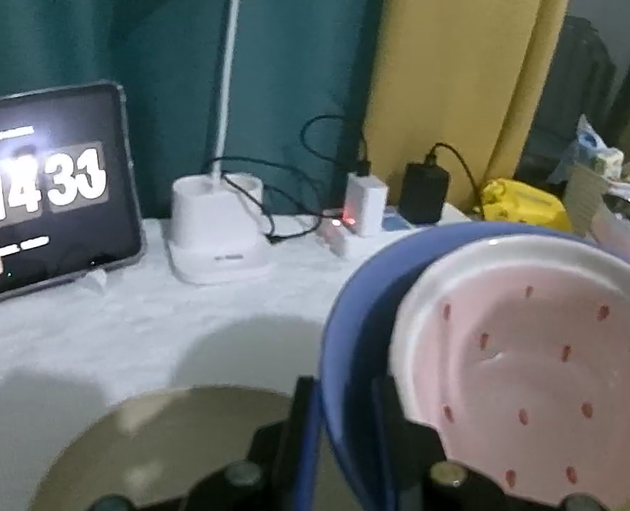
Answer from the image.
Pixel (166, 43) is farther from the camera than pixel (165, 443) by 6 in.
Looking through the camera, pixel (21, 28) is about 12 in away.
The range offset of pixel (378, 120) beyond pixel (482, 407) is 12 in.
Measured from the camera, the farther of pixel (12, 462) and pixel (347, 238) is pixel (347, 238).
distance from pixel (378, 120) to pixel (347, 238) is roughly 6 in
